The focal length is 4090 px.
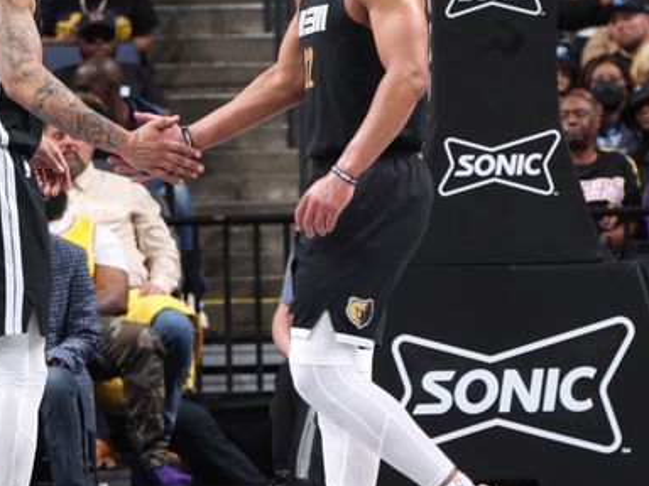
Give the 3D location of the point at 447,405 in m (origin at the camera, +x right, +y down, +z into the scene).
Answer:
(0.42, 0.56, 13.96)

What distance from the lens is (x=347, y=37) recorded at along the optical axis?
10887 millimetres

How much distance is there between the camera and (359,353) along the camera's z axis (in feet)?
35.5

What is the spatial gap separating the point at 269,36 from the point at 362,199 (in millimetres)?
14328

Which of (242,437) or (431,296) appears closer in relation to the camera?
(431,296)

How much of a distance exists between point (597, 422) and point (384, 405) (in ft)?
11.4

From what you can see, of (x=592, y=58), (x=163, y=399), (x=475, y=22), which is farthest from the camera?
(x=592, y=58)

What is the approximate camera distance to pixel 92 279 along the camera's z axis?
16.5 m

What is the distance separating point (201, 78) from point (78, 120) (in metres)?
14.5

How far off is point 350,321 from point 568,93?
9.02 meters

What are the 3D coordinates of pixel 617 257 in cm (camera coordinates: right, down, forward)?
(131, 6, 1832)

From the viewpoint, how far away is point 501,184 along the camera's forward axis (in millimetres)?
13948

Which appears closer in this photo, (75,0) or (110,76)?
(110,76)

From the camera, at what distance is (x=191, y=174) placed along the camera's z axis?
34.7 feet

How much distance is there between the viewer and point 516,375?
1403 centimetres

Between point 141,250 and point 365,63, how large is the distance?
7.27 m

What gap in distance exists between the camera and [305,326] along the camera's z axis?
35.6 feet

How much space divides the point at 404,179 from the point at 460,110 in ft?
10.1

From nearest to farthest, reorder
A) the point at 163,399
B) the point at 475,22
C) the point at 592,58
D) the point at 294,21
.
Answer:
the point at 294,21
the point at 475,22
the point at 163,399
the point at 592,58

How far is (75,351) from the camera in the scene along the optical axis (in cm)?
1551

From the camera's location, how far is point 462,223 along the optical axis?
14015mm

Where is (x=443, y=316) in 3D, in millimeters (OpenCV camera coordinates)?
(407, 251, 13984)

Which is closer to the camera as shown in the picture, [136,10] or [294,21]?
[294,21]
